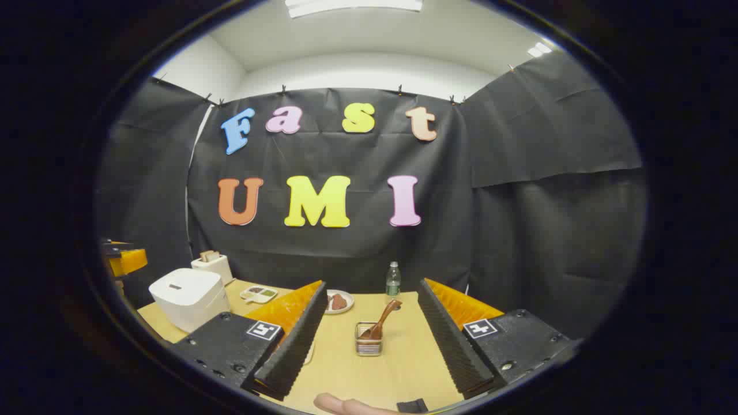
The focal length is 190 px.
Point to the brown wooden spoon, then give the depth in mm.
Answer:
(376,329), 397 mm

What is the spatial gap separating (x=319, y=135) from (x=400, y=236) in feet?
2.71

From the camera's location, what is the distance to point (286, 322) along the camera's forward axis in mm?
82

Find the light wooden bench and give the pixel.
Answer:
(398, 369)

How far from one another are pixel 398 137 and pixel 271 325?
115.3cm

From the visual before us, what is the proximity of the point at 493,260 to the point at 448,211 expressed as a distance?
0.41m

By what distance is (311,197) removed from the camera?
38.38 inches

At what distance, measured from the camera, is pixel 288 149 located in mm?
971

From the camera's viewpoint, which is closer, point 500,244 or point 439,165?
point 500,244

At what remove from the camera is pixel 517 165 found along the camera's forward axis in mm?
685

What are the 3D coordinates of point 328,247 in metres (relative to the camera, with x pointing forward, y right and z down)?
(0.950, -0.220, 0.222)

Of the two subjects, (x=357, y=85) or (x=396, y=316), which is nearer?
(x=396, y=316)

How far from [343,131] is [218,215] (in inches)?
36.56

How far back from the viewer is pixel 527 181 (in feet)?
2.08

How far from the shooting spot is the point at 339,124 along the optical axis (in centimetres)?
103.4

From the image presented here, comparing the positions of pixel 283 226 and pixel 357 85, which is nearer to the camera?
pixel 283 226

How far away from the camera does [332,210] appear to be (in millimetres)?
979

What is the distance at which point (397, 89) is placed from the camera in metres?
1.16

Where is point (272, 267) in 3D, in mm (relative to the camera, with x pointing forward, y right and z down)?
(881, -541, 355)
